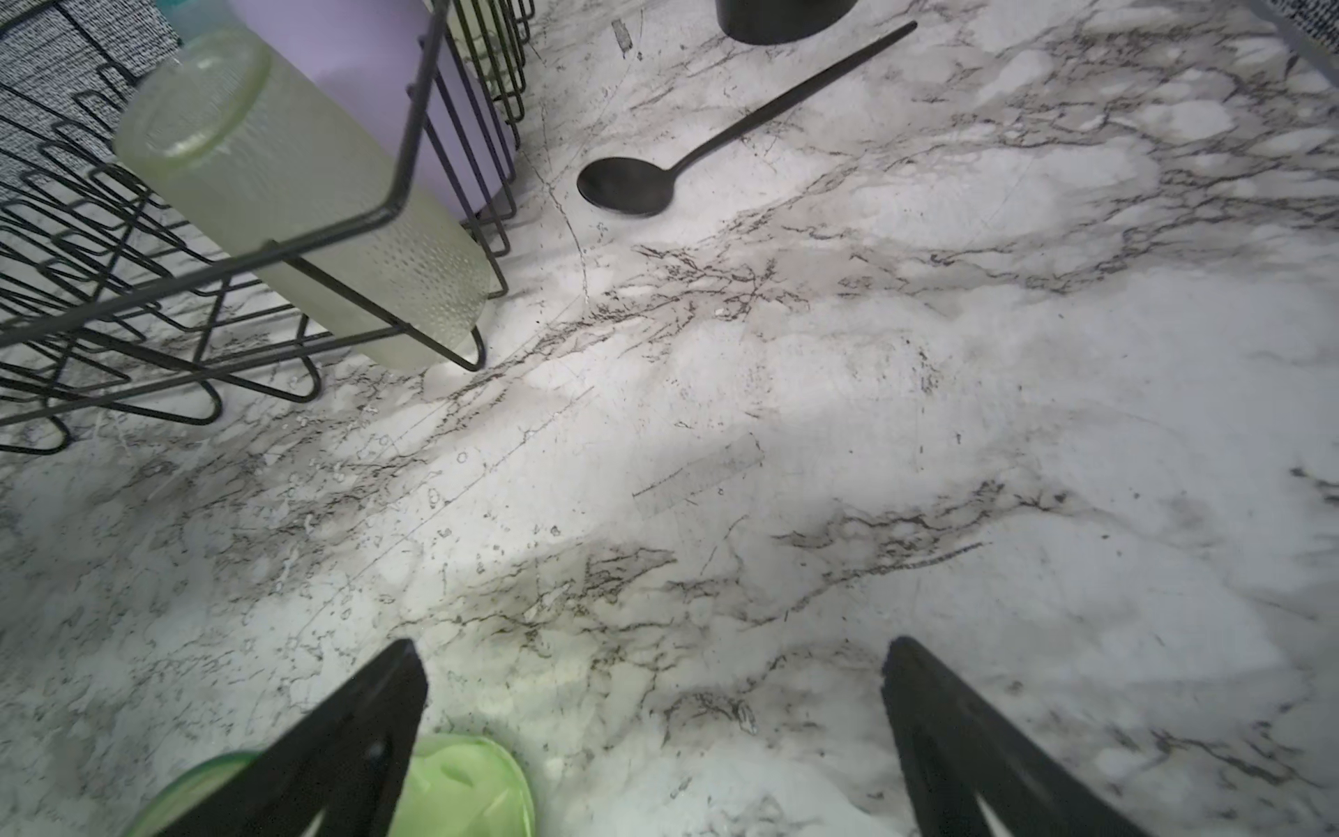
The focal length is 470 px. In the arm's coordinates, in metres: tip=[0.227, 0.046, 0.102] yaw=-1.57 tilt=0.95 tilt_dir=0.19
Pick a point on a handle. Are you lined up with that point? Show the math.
Handle: pixel (811, 85)
Going straight down, the gripper lands at: (717, 667)
Offset right in the picture ≈ 0.070 m
Offset up in the picture ≈ 0.269 m
Picture right, in the arm's axes = (cos(yaw), sin(yaw)) = (cos(-1.57), sin(-1.57)) = (0.001, -1.000)
Picture up, in the arm's axes = (-sin(yaw), cos(yaw)) = (1.000, 0.001)
Move = offset right * picture right + offset up * picture up = 0.070 * (0.001, -1.000) + 0.269 * (1.000, 0.001) = (0.269, -0.070) m
New position = tip + move = (0.227, 0.046) + (0.269, -0.070) = (0.496, -0.024) m
Distance to move = sqrt(0.269^2 + (-0.070)^2) = 0.278 m
Lined up (within 0.02 m)? 0.278 >= 0.02, so no
